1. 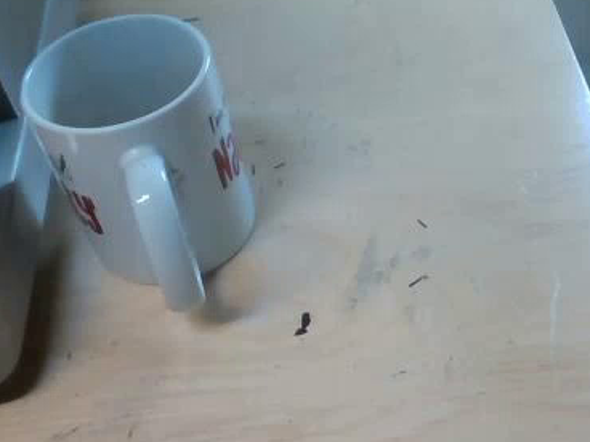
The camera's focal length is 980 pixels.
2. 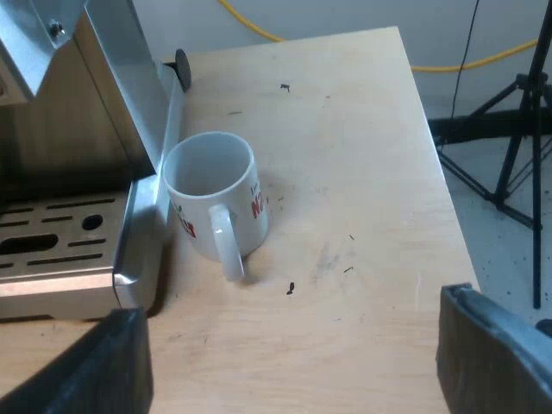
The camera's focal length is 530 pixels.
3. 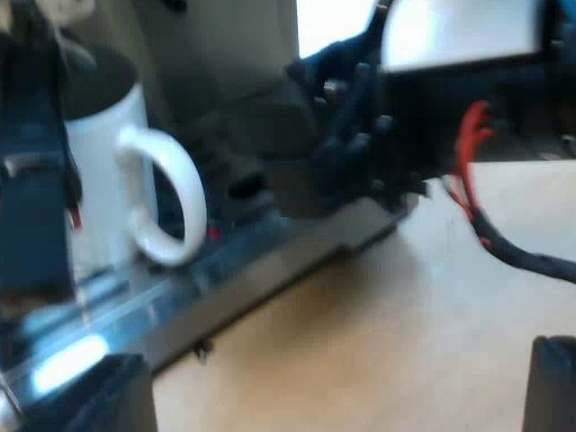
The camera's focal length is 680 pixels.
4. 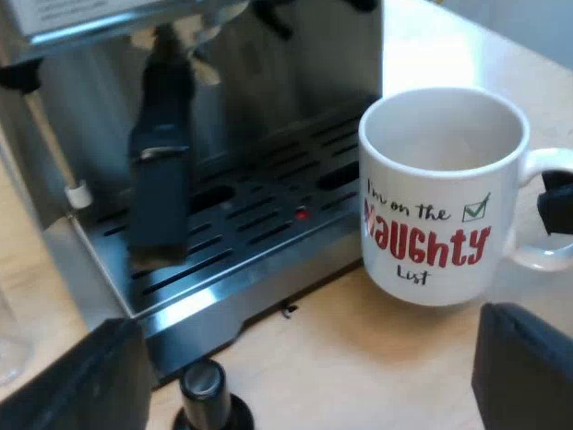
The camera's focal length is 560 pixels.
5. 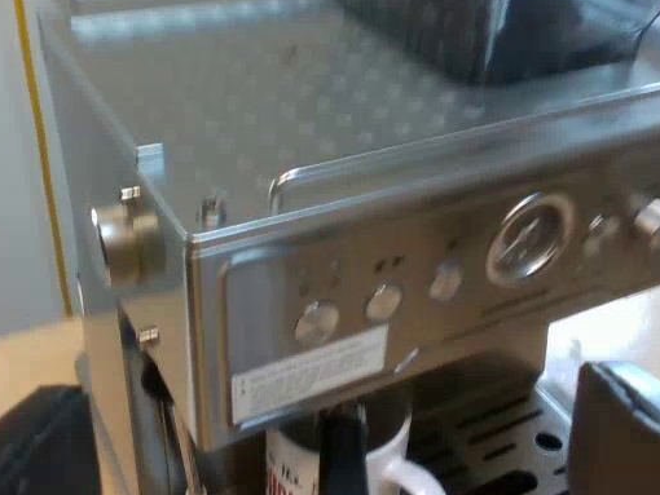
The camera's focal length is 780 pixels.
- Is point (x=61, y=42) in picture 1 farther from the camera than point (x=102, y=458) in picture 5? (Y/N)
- N.
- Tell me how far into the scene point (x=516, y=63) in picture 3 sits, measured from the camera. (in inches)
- 7.8 in.
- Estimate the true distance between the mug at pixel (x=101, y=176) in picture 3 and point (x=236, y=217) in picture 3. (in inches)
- 3.9 in.
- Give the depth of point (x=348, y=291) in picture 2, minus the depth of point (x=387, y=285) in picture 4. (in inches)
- 5.7 in.
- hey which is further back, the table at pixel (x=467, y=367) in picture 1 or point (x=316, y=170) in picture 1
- Point (x=316, y=170) in picture 1.
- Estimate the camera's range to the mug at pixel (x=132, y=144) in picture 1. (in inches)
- 16.1 in.
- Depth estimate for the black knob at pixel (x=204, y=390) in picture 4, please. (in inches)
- 11.3 in.
